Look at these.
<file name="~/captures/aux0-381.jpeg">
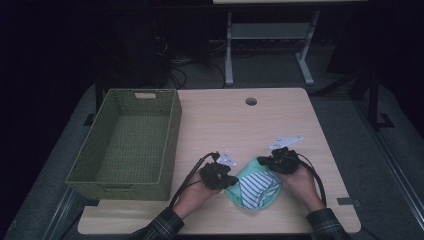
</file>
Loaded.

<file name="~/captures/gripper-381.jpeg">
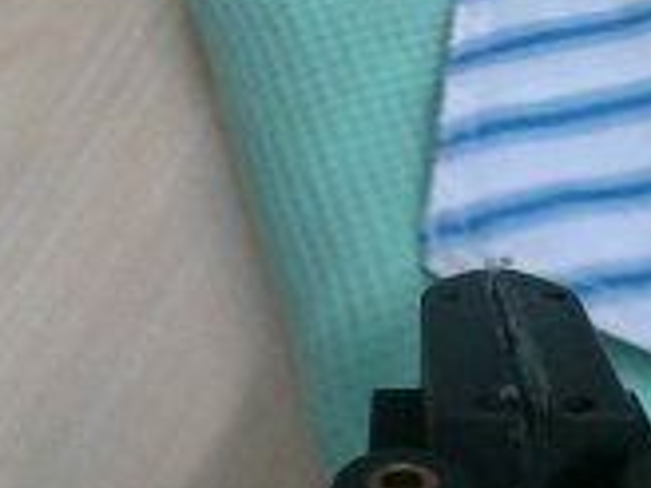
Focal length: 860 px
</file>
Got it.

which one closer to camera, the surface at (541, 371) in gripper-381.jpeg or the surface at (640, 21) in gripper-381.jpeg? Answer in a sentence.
The surface at (541, 371) in gripper-381.jpeg is nearer the lens.
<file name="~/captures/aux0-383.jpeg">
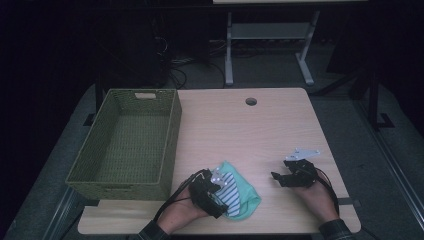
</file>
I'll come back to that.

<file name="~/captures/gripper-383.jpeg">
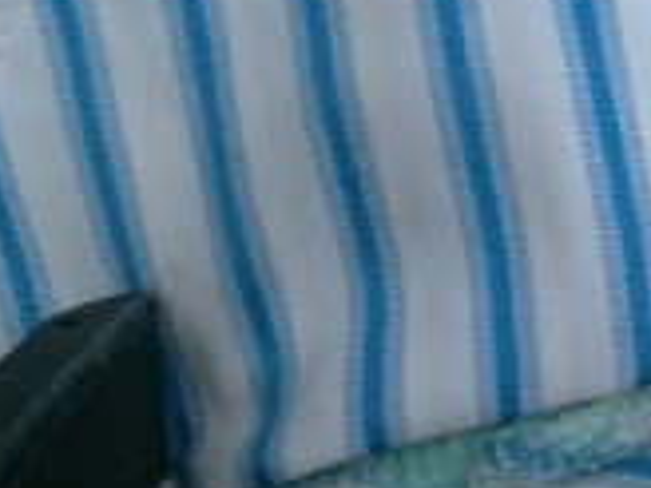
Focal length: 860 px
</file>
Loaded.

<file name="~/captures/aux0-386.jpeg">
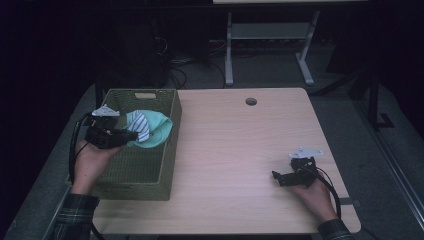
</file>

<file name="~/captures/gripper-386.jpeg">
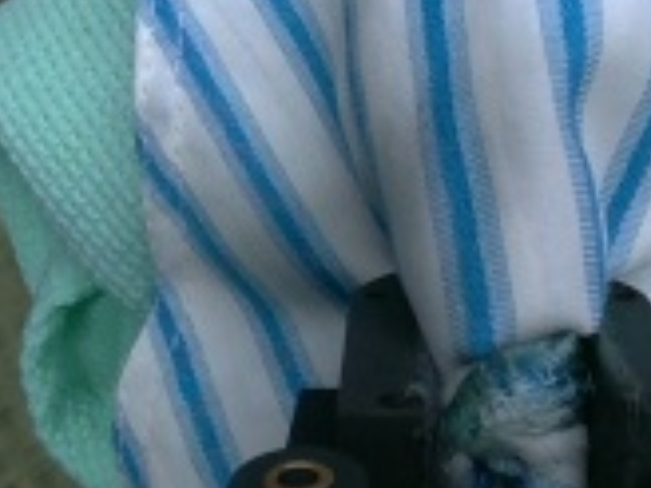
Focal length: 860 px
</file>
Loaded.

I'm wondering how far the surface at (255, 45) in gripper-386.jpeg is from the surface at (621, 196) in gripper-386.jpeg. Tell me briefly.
Just about 4.5 centimeters.
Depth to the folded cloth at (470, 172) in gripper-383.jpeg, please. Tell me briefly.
Maybe 8.4 centimeters.
